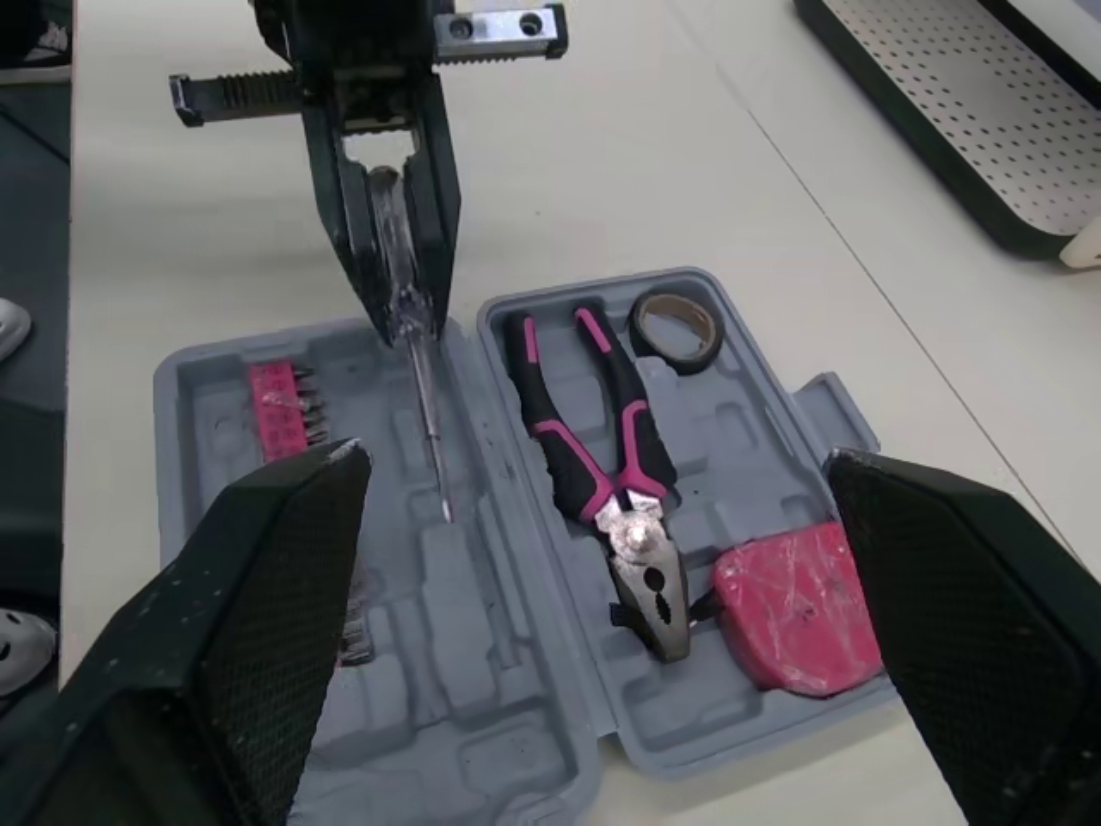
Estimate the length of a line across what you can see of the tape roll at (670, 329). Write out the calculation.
Physical span ≈ 4.3 cm
Endpoints: (632, 312), (718, 351)
Apparent span = √((718 − 632)² + (351 − 312)²) = 94 px
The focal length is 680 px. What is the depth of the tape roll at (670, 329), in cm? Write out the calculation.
Depth = focal length × physical span / apparent span = 680 × 4.3 / 94 = 31.1 cm
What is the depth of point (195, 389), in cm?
26.7
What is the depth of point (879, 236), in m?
0.39
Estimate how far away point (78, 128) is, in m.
0.35
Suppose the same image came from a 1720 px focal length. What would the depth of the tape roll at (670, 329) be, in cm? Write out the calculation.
Depth = focal length × physical span / apparent span = 1720 × 4.3 / 94 = 78.7 cm
